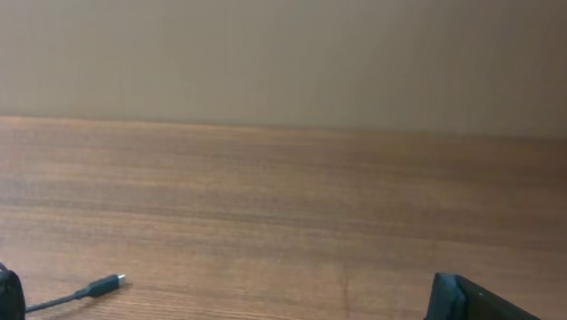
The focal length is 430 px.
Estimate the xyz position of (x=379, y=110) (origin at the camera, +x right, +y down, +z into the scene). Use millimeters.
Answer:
(136, -72, 630)

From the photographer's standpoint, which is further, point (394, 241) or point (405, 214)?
point (405, 214)

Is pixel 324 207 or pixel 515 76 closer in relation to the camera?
pixel 324 207

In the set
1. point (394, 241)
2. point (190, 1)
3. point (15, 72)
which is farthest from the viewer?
point (15, 72)

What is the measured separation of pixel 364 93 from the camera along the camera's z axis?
61.7 centimetres

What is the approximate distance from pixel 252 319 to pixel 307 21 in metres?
0.393

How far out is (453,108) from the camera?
630 millimetres

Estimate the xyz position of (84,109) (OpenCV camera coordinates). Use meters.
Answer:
(-0.305, -0.077, 0.617)

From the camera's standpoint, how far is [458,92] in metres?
0.619

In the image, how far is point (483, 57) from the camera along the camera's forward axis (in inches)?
23.45

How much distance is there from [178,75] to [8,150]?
0.249 m

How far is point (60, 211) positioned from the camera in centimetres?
41.6

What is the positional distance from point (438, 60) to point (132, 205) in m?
0.440

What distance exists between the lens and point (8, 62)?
1.901 ft

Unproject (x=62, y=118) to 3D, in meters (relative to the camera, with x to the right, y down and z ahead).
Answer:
(-0.339, -0.063, 0.614)

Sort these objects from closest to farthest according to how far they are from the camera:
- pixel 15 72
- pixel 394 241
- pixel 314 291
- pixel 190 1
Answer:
pixel 314 291 → pixel 394 241 → pixel 190 1 → pixel 15 72

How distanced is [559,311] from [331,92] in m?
0.362

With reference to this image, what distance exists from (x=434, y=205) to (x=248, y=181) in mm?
203

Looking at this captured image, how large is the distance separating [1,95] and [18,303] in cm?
65.0

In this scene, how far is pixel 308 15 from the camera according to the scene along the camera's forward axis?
1.845ft

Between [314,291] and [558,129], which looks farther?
[558,129]

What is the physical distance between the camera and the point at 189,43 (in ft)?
1.887

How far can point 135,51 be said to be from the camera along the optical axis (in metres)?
0.578
